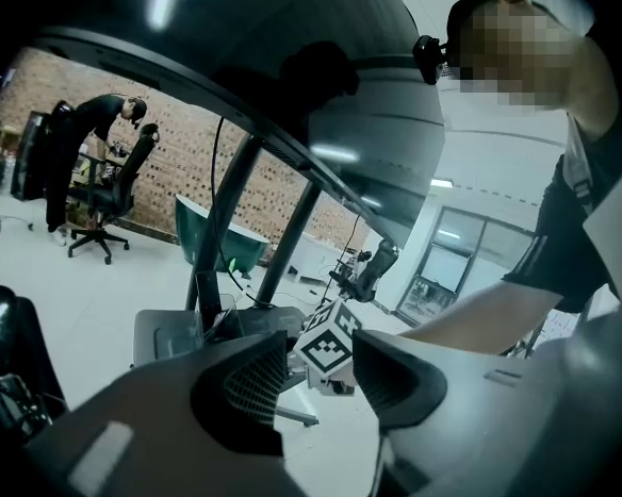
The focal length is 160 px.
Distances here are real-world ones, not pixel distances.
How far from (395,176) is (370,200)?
147mm

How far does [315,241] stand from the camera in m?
2.579

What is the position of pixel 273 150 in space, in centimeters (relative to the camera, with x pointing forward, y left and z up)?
(25.5, 6.7, 17.1)

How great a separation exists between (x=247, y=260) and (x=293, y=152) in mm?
1972

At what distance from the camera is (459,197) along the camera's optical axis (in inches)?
101.96

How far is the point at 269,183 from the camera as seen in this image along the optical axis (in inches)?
91.69

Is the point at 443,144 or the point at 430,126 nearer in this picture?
the point at 430,126

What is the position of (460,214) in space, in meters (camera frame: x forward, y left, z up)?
(2.638, -3.201, 0.768)

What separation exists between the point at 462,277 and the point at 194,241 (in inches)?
170.46

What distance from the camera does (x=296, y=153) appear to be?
0.229m

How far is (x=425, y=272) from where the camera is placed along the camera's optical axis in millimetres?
2949

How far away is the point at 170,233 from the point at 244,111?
2471mm

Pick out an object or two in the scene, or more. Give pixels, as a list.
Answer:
- person [96,122]

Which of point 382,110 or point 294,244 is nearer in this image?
point 382,110

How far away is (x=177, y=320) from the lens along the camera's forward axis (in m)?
0.273

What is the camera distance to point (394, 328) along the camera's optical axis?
2434 mm

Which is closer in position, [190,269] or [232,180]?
[232,180]

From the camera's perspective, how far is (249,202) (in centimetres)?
227.2
